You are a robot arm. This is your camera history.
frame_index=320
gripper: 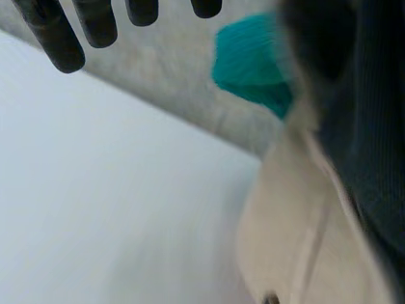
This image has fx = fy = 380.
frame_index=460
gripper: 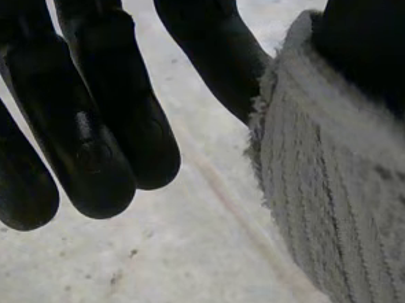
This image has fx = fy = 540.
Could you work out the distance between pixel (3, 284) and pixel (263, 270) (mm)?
328
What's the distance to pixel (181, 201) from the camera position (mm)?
708
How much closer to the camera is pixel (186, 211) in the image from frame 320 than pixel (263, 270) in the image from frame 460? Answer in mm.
191
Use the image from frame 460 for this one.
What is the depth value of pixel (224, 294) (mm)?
616
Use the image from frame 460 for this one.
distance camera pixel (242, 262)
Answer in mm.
640
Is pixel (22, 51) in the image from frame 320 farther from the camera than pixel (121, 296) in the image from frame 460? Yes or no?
No
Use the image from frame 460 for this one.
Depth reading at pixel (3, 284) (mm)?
658
